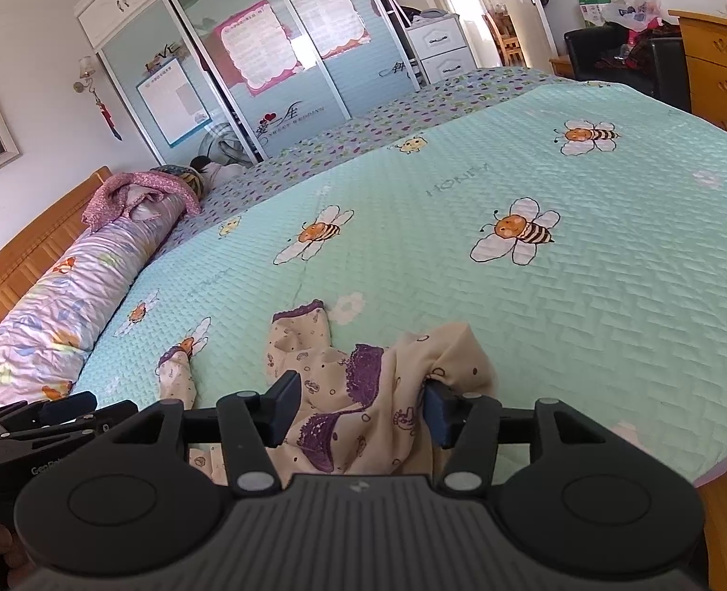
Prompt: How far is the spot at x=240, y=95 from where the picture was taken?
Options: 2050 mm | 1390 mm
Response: 2050 mm

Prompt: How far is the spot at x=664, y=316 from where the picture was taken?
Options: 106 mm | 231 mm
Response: 231 mm

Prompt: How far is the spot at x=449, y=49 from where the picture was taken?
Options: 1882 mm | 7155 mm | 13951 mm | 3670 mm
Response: 1882 mm

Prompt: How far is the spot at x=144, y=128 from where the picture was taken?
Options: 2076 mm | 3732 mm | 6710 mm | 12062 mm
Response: 2076 mm

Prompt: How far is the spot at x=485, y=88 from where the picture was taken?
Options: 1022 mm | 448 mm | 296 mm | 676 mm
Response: 1022 mm

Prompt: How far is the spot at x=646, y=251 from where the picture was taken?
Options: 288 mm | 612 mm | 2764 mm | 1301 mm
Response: 288 mm

